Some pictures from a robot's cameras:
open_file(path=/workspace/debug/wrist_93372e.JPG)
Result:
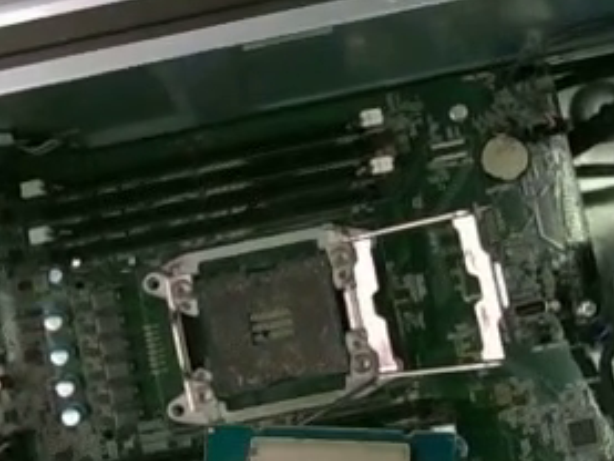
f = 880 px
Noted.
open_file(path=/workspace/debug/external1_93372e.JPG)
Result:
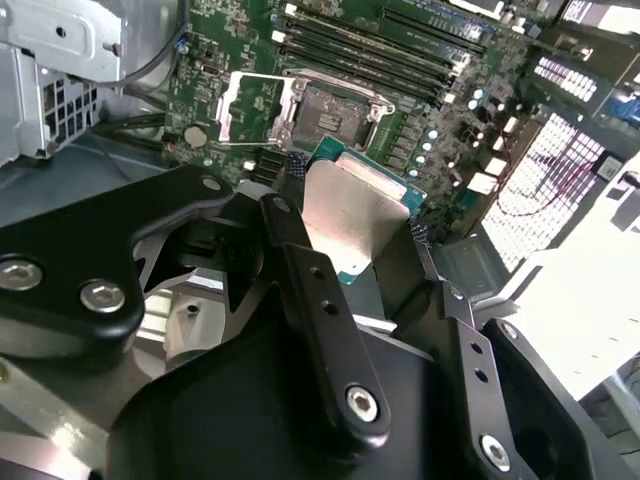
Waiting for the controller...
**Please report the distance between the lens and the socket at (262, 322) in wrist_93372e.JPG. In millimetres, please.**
It's 381 millimetres away.

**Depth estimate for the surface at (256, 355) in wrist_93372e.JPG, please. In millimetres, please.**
Around 379 millimetres.

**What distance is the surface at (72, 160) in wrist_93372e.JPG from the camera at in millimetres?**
About 381 millimetres from the camera.

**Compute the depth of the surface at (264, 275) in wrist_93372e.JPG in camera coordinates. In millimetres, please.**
382 millimetres, roughly.

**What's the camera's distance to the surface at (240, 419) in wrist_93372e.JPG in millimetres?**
Close to 379 millimetres.

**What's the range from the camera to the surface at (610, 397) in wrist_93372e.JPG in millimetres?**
It's roughly 377 millimetres from the lens.

